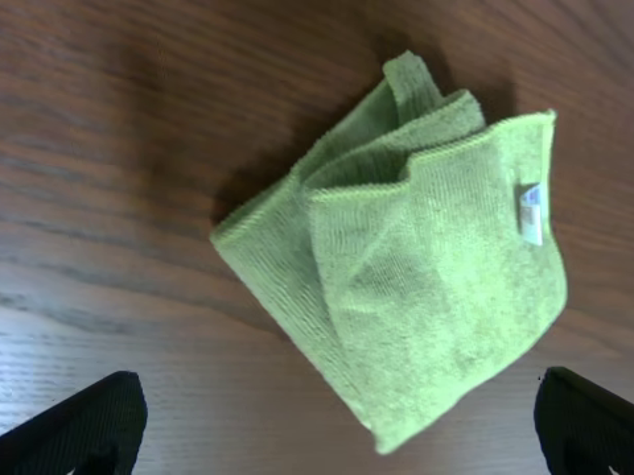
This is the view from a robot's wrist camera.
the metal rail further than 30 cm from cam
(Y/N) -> no metal rail in view
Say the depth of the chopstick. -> not in the image
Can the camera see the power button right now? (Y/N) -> N
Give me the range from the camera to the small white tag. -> approximately 20.4 cm
